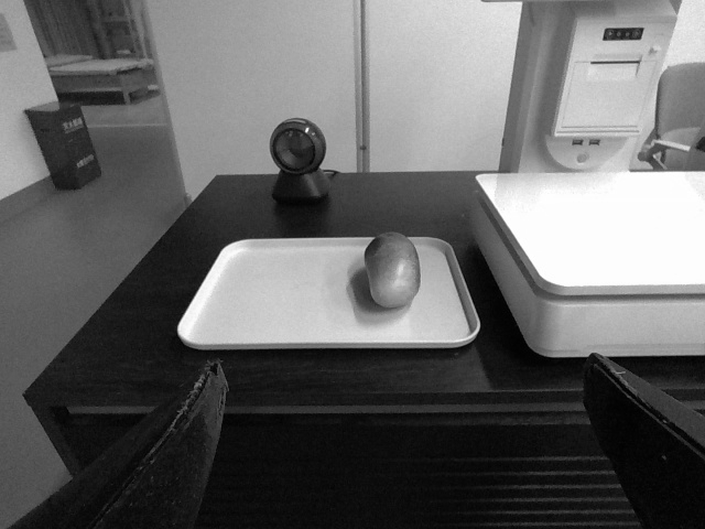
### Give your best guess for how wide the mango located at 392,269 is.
2 in, roughly.

